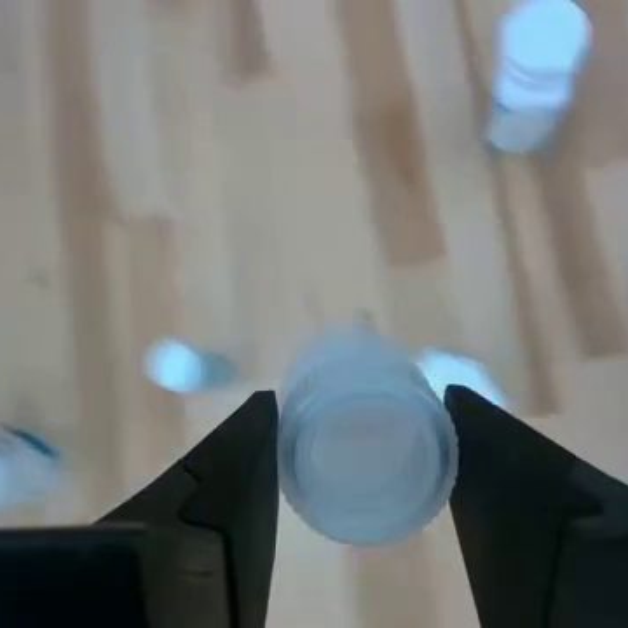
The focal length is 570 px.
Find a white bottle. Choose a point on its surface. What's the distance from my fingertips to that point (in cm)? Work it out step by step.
Where the fingertips would meet: pixel (354, 418), depth: about 11.0 cm
White bottle: pixel (546, 27), depth: about 26.3 cm
Ahead = object depth - fingertip depth = 26.3 - 11.0 = 15.3 cm
Right of the fingertips: about 10.5 cm
Down from the fingertips: about -15.7 cm
Total distance = sqrt(ahead^2 + right^2 + down^2) = sqrt(15.3^2 + 10.5^2 + (-15.7)^2) = 24.3 cm
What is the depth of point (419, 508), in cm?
9.2
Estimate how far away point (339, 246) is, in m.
0.358
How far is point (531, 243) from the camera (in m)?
0.332
